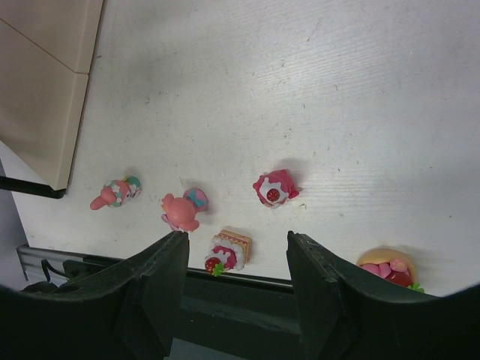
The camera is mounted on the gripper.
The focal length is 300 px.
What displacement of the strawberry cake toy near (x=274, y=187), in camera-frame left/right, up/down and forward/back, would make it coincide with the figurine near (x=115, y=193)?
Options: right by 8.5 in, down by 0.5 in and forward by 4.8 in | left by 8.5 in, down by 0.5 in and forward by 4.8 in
left by 8.5 in, down by 0.5 in and forward by 4.8 in
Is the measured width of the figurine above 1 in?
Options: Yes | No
Yes
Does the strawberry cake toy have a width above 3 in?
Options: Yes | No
No
